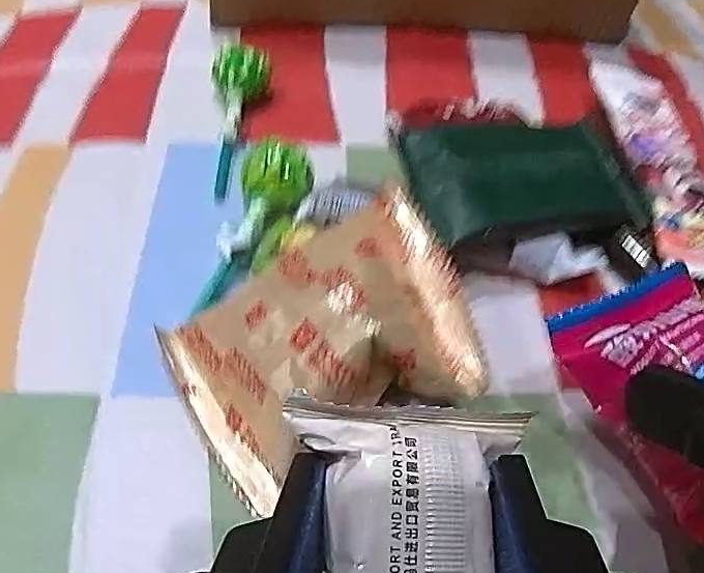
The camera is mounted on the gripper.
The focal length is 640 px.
Q1. Can you measure the surface at column 240, row 465 to the surface at column 589, row 58?
A: 0.289 m
B: 0.192 m
C: 0.436 m
A1. A

Q2. Work out how far the surface at column 589, row 58 is from the camera's viewpoint.
A: 0.214 m
B: 0.325 m
A2. B

Q3. Which is at a greater distance from the camera, the surface at column 135, row 267 or the surface at column 654, row 556?
A: the surface at column 135, row 267
B: the surface at column 654, row 556
A3. A

Q4. Would you say the surface at column 606, row 220 lies more than 0.29 m from where the camera is?
A: No
B: Yes
A4. A

Q5. What depth would a depth sensor at the camera report for the surface at column 155, row 451?
A: 0.059 m
B: 0.170 m
C: 0.100 m
D: 0.290 m
A5. B

